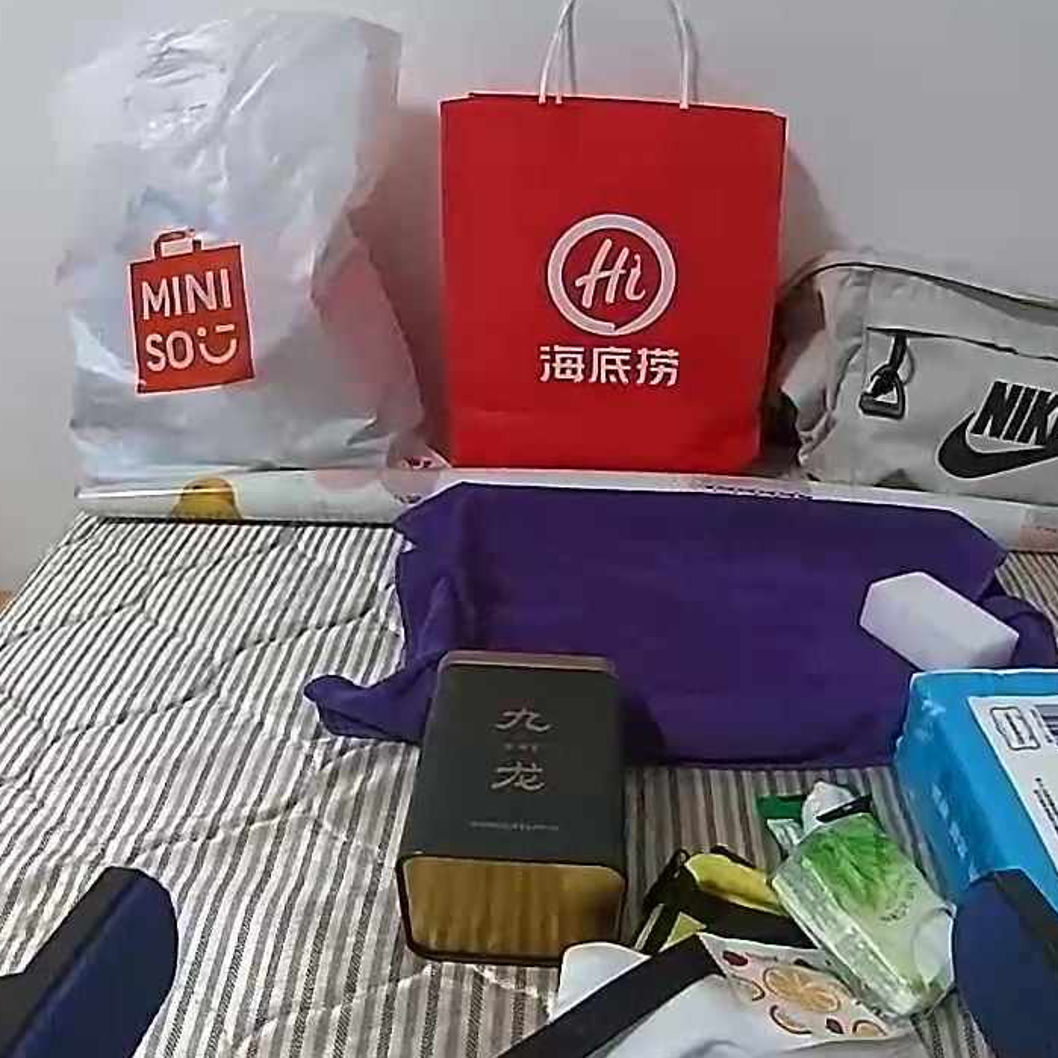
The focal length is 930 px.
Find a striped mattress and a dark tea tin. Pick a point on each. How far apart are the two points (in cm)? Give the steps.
Striped mattress: pixel (159, 772), depth ~ 41.3 cm
Dark tea tin: pixel (515, 802), depth ~ 32.7 cm
Offset in the image plane ~ 17.8 cm
Depth offset = 41.3 - 32.7 = 8.6 cm
Distance = sqrt(offset in the image plane**2 + depth offset**2) = sqrt(17.8**2 + 8.6**2) = 19.8 cm
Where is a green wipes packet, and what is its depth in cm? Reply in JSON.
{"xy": [863, 908], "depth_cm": 30.5}
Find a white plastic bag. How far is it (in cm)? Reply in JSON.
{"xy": [220, 273], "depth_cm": 52.7}
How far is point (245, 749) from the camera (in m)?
0.432
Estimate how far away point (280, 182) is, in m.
0.519
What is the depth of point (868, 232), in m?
0.684
